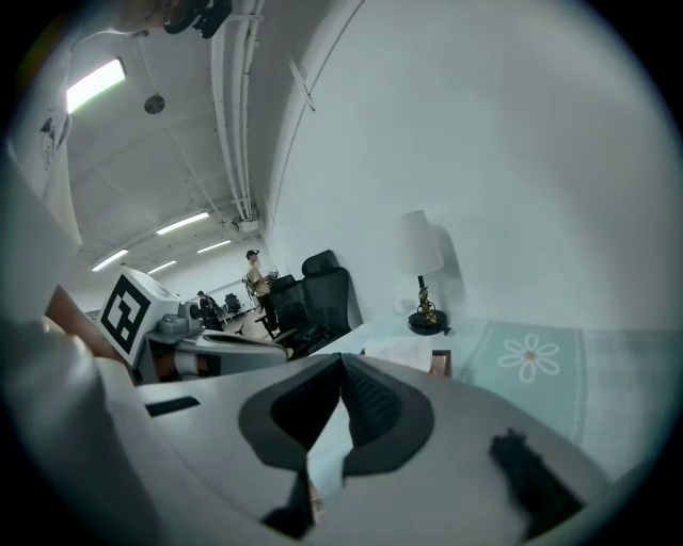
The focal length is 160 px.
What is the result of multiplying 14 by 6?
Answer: 84
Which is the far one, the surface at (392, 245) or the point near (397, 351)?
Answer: the surface at (392, 245)
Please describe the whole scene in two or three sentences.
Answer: A wide-angle camera looks past a gripper with dark jaws into a large white room with bright ceiling lights and exposed pipes. On the right, a lamp with a white shade stands near a light blue cloth decorated with a white flower. Black office chairs stand by the wall, and a person wearing a cap stands farther back.
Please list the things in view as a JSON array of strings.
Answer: ["gripper jaws", "table lamp", "black office chairs", "standing person", "black and white square marker", "ceiling lights", "ceiling pipes", "light blue cloth with a white flower", "white wall"]
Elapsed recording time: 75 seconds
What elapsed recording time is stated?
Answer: 75 seconds
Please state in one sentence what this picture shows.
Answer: The picture is a fisheye view past a dark gripper towards a white-walled room with a table lamp, black office chairs and a person standing in the background.
